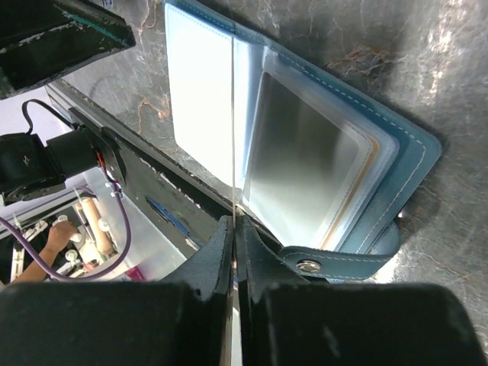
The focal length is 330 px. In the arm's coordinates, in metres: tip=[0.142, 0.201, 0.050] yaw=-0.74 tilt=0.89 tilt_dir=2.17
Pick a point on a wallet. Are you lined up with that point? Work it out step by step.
Wallet: at (326, 159)
Going straight down, the gripper lands at: (288, 190)
Gap right in the image ≈ 0.018 m
Gap up in the image ≈ 0.028 m
Image right, in the arm's axes = (cos(yaw), sin(yaw)) = (cos(-0.74), sin(-0.74)) = (0.738, -0.674)
Image up, in the arm's axes = (-sin(yaw), cos(yaw)) = (0.674, 0.738)
Move = gap right × image right + gap up × image up = 0.018 × (0.738, -0.674) + 0.028 × (0.674, 0.738) = (0.032, 0.009) m
Goal = tip + move = (0.142, 0.201) + (0.032, 0.009) = (0.174, 0.210) m
Length of the move = √(0.032² + 0.009²) = 0.033 m
Lined up (within 0.02 m)? 0.033 ≥ 0.02, so no
